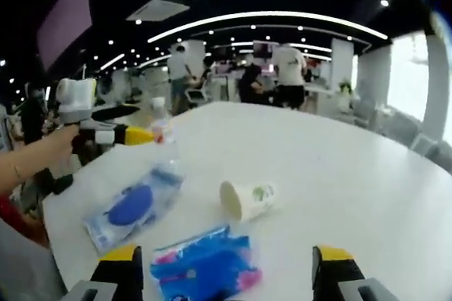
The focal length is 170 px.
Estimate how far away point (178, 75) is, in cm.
284.2
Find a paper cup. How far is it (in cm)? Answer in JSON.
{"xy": [247, 199], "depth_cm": 22.5}
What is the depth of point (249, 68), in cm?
208.1
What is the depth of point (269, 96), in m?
2.21
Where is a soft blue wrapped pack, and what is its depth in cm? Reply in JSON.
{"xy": [202, 273], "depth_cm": 17.4}
